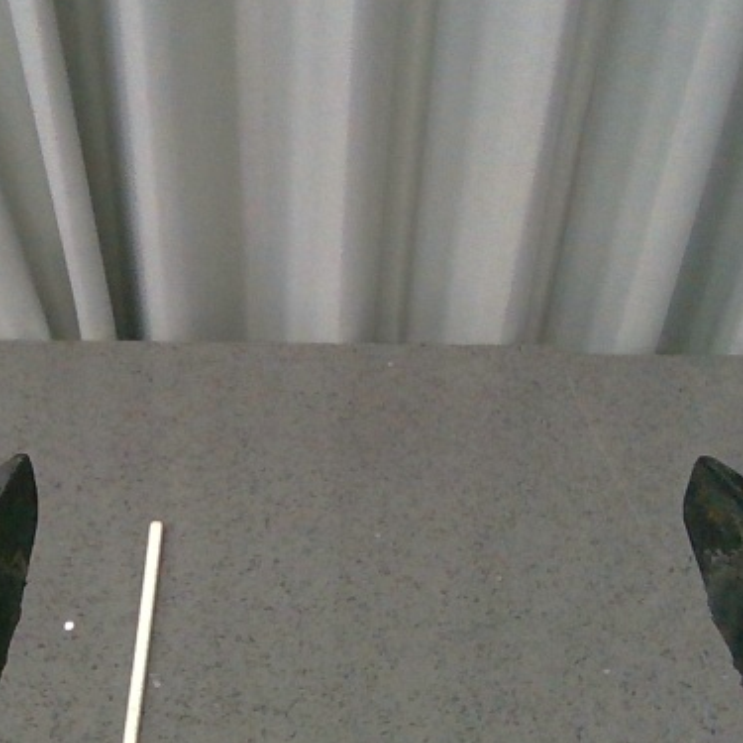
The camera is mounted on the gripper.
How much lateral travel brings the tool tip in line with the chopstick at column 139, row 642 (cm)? 8 cm to the left.
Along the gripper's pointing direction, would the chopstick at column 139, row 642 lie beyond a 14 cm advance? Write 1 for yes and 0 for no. 1
